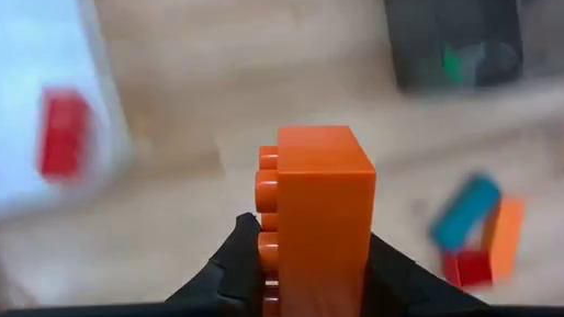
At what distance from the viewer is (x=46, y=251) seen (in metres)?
0.28

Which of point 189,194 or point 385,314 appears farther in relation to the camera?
point 189,194

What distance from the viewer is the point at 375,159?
1.034 feet

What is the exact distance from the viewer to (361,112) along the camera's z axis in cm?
31.3

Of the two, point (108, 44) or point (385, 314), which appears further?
point (108, 44)

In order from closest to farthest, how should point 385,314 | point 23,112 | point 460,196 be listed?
point 385,314, point 23,112, point 460,196

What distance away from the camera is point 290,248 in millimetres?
78

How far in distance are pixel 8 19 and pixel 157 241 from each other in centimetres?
21.0

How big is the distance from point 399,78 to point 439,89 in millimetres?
53

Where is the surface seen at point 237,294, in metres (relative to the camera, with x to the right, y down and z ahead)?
(-0.008, 0.024, 0.061)

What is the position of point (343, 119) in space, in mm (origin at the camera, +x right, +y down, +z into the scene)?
(53, -34, 311)

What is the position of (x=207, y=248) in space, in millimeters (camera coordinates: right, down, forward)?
(-63, 77, 298)

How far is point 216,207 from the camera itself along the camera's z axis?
29.8 centimetres

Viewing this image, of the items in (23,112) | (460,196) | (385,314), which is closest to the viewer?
(385,314)

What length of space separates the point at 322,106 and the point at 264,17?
89 millimetres

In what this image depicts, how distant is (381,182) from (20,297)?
31.8 centimetres

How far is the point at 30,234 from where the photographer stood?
0.28m

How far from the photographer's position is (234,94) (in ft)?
0.98

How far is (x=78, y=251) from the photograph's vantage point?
0.932 feet

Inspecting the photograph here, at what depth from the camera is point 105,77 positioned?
0.28 m

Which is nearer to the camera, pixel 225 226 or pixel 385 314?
pixel 385 314

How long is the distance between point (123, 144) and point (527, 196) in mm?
365

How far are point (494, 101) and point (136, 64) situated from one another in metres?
0.32
